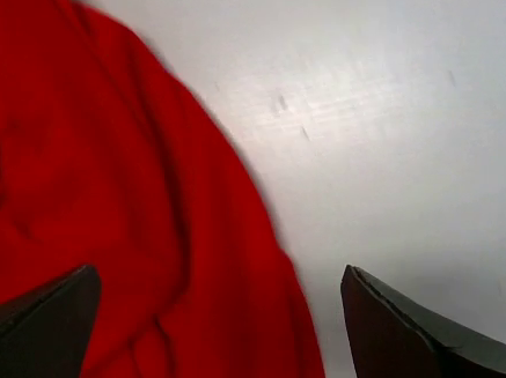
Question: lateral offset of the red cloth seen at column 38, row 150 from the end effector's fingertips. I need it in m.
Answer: 0.116 m left

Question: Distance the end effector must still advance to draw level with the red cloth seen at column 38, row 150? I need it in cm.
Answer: 12.7 cm

